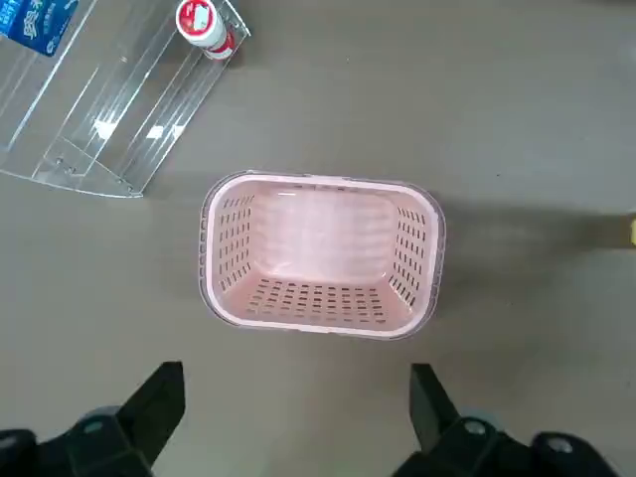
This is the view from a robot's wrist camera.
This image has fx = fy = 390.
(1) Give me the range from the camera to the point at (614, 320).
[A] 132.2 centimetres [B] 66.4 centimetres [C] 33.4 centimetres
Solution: [B]
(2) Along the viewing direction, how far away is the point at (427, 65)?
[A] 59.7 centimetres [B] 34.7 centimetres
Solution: [A]
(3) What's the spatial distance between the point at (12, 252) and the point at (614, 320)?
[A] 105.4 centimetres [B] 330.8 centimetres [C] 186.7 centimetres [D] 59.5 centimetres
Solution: [A]
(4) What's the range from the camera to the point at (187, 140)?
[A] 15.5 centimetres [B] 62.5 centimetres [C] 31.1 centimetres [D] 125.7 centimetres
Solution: [B]
